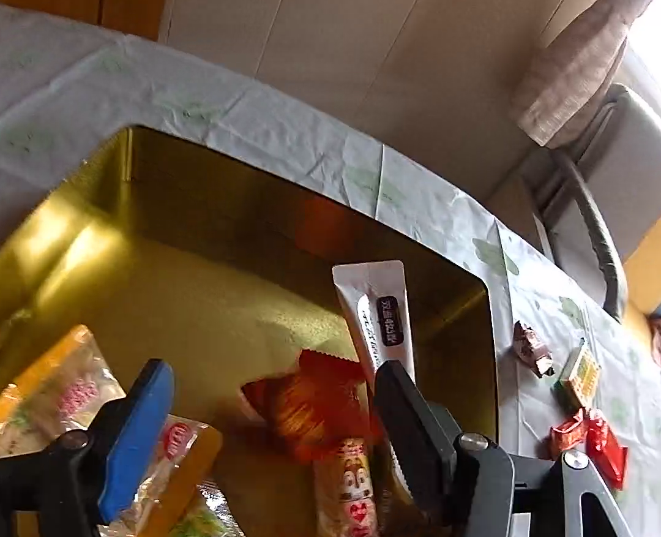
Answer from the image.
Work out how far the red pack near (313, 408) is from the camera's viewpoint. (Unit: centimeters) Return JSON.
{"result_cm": 18.3}
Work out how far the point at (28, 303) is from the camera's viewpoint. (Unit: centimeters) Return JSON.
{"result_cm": 16.3}
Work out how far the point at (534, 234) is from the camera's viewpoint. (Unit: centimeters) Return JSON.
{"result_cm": 101.6}
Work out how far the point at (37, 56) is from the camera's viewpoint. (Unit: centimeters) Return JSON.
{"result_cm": 28.3}
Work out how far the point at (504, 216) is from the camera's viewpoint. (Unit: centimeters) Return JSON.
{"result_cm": 121.6}
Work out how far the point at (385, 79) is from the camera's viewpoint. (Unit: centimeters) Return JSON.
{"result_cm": 115.2}
